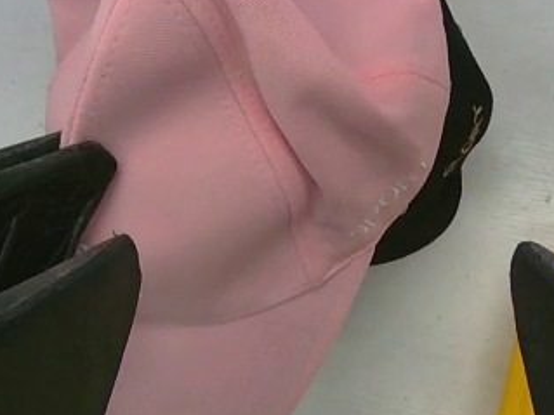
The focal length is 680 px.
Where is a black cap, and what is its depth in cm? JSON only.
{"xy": [417, 228], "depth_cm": 42.3}
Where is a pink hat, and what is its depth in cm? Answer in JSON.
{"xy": [249, 32], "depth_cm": 21.1}
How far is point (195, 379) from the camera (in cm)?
27.6
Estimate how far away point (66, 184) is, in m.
0.211
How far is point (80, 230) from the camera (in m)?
0.220
